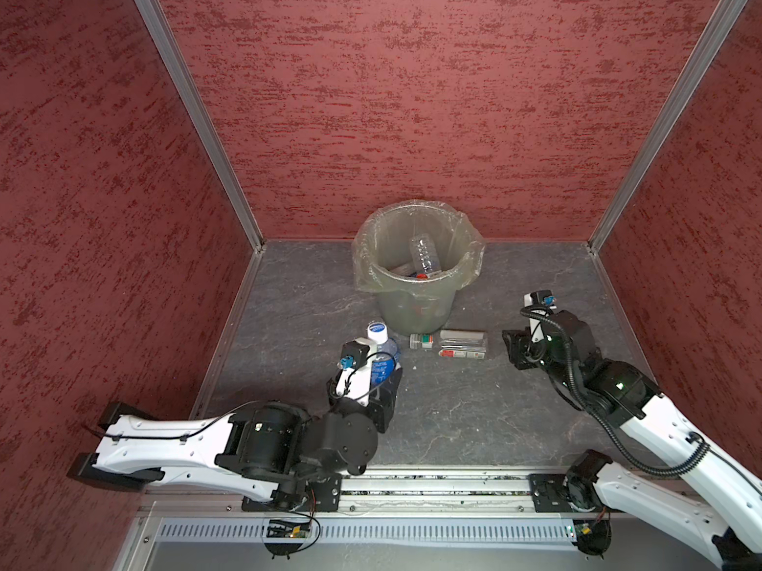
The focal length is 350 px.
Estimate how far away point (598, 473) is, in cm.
64.6
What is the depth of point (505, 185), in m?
1.078
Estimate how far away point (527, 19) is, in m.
0.749
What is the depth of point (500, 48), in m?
0.789
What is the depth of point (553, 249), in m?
1.227
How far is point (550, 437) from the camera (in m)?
0.840
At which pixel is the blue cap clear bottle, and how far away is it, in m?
(424, 258), 0.950 m
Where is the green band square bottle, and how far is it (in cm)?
(452, 343), 99.0 cm
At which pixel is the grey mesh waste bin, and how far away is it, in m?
(438, 252), 0.982 m
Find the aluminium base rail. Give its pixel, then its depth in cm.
(402, 496), 76.9 cm
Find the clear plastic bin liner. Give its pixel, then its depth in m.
(437, 252), 0.982 m
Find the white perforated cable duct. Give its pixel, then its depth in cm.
(332, 535), 72.0 cm
